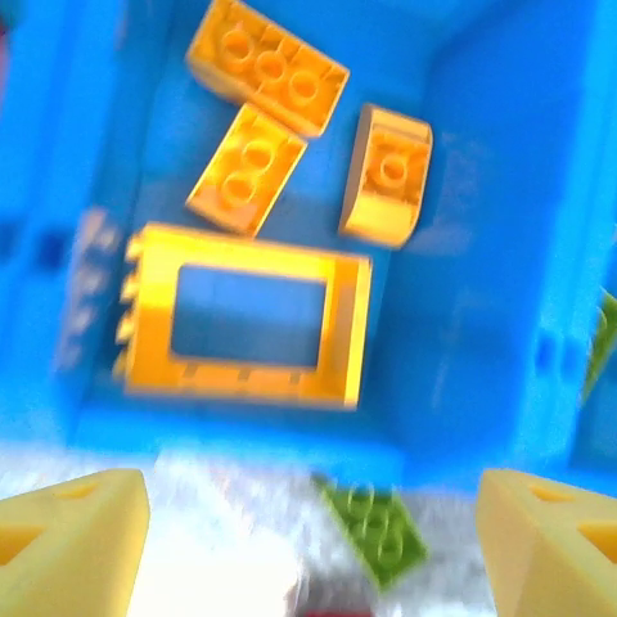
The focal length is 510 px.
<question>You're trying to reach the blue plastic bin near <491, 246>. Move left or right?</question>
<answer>right</answer>
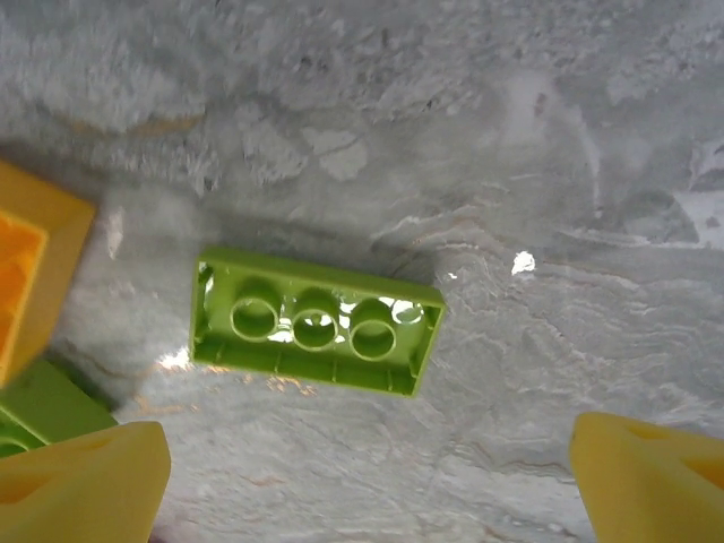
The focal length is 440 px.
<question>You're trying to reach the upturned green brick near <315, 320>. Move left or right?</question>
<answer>left</answer>
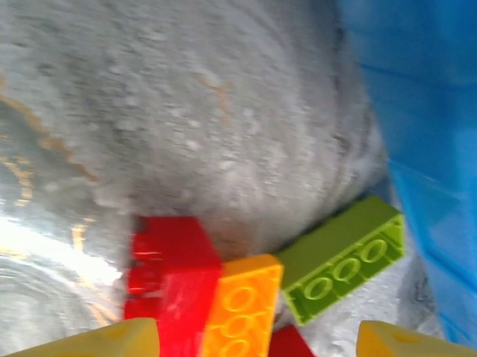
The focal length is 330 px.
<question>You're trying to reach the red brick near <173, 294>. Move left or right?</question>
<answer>left</answer>
